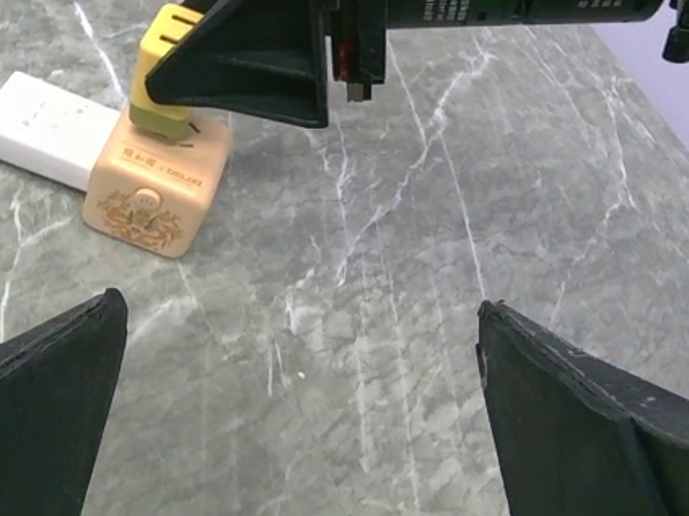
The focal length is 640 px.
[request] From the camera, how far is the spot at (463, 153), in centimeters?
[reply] Maybe 52.2 centimeters.
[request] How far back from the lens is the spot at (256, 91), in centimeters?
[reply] Close to 26.3 centimeters.
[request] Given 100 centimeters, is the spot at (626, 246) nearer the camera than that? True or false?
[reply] true
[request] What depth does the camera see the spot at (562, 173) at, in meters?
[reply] It's roughly 0.579 meters from the lens.
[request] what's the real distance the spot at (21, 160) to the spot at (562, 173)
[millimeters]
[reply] Estimated: 447 millimeters.
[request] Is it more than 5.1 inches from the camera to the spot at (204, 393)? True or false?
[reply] true
